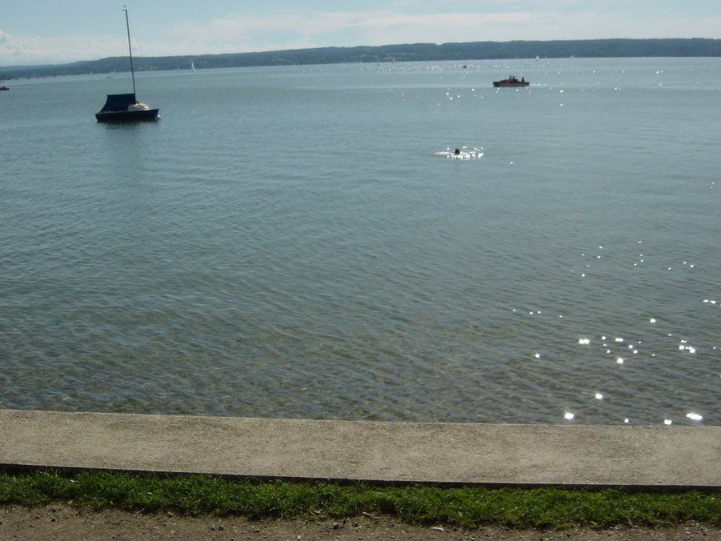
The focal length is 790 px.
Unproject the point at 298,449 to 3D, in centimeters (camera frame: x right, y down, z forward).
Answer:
(-44, 126, 556)

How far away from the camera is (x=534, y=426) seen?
5.92 meters

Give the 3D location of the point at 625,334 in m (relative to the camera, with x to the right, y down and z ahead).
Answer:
(3.65, 0.89, 10.88)

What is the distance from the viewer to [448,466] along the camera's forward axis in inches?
206

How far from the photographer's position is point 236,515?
4.69 metres

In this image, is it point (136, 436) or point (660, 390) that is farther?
point (660, 390)

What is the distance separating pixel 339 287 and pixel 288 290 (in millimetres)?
885

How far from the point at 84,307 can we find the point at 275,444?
27.1 ft

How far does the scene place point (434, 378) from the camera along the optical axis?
372 inches

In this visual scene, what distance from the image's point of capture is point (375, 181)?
2708 centimetres

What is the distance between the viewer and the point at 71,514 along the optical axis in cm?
474

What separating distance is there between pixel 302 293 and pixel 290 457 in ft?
26.4

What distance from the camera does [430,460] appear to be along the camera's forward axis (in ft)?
17.5

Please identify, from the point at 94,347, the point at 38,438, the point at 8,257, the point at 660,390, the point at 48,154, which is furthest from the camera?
the point at 48,154

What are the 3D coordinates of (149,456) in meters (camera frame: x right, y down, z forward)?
(-1.46, 1.29, 5.47)

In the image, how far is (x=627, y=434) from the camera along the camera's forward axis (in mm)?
5717

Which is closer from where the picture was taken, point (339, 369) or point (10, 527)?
point (10, 527)

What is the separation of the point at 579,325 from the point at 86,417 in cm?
736

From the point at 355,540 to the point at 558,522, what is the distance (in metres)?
1.16

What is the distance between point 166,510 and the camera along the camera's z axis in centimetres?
476

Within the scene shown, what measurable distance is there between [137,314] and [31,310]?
178 cm

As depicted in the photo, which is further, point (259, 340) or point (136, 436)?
point (259, 340)

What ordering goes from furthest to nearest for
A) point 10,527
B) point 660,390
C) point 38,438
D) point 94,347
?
1. point 94,347
2. point 660,390
3. point 38,438
4. point 10,527
